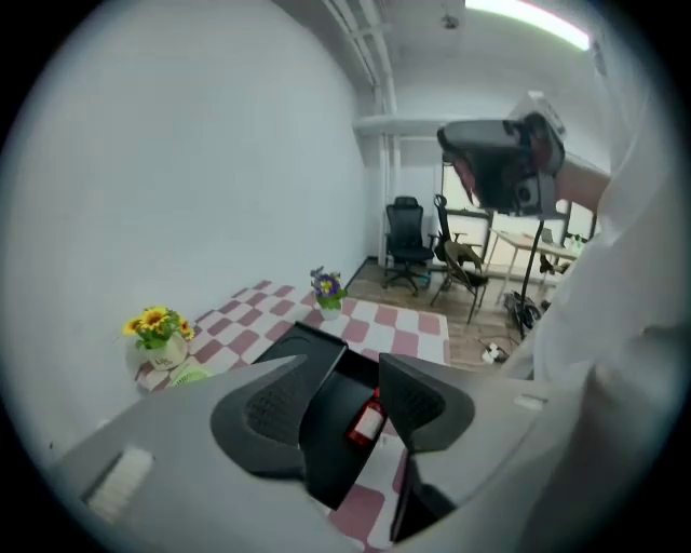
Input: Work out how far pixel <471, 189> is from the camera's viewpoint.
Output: 149 mm.
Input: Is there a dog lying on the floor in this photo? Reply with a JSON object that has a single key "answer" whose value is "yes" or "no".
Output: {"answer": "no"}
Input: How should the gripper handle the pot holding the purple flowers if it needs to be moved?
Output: Grip it gently by the pot rather than the petals or leaves, and keep it upright while lifting.
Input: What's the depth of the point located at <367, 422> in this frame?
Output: 229 mm.
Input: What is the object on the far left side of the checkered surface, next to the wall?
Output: It is a pot of yellow artificial-looking sunflowers with green leaves.
